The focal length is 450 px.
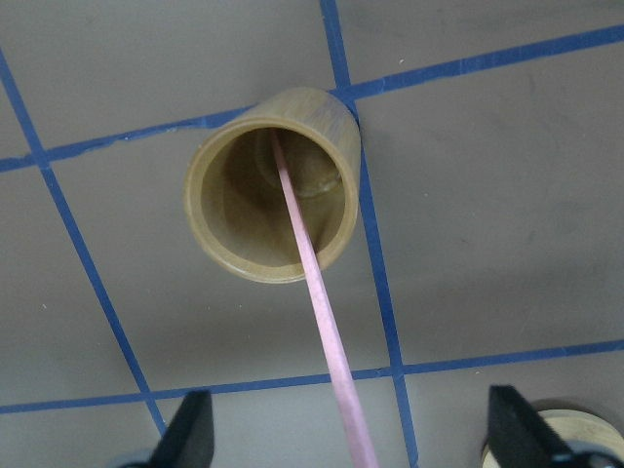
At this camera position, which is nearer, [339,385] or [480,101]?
[339,385]

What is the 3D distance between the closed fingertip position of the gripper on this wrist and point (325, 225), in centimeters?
11.3

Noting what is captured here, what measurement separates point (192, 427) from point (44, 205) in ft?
1.028

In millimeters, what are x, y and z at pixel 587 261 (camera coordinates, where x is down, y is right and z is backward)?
(21, 203, -336)

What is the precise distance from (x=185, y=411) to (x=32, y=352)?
38.1 cm

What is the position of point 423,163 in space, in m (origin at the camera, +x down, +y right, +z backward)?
(-0.050, 0.077, -0.320)

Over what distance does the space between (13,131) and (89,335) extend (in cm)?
18.6

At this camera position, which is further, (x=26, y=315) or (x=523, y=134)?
(x=26, y=315)

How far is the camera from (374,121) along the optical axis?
31.2 cm

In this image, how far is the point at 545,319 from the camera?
35.8 cm

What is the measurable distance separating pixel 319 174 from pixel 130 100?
0.145m

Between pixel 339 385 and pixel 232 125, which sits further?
pixel 232 125

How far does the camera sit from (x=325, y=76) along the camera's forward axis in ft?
0.998

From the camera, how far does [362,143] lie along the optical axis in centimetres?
31.9

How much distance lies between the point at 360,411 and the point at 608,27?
10.88 inches

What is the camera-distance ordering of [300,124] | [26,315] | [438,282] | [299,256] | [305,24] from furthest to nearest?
[26,315], [438,282], [305,24], [299,256], [300,124]

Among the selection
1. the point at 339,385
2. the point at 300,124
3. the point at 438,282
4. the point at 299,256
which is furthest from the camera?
the point at 438,282

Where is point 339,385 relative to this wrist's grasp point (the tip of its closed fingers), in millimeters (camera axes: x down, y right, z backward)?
(-2, -2, -6)

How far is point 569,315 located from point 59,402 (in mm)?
474

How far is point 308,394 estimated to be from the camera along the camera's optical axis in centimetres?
41.2

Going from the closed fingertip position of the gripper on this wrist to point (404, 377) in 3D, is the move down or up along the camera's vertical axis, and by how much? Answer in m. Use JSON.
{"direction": "down", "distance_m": 0.067}

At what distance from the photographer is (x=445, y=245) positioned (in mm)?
342

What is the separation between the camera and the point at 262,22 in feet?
0.970

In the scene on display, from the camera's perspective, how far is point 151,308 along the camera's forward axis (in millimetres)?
393

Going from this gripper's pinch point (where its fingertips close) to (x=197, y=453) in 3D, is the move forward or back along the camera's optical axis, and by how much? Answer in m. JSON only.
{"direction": "back", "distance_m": 0.034}

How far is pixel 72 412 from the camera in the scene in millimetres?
453

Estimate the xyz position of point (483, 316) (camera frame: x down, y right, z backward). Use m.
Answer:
(0.066, 0.135, -0.363)
